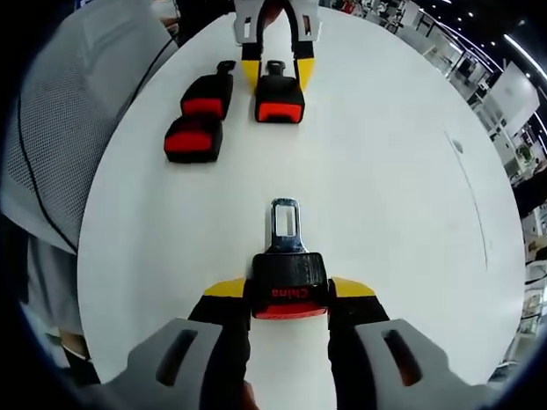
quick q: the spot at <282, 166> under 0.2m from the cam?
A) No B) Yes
B

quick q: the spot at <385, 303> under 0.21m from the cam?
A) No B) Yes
B

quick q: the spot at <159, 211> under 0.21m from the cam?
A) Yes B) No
A

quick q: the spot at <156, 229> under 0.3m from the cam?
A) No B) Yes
B

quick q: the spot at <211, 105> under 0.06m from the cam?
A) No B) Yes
A

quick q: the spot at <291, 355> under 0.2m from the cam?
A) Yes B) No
A

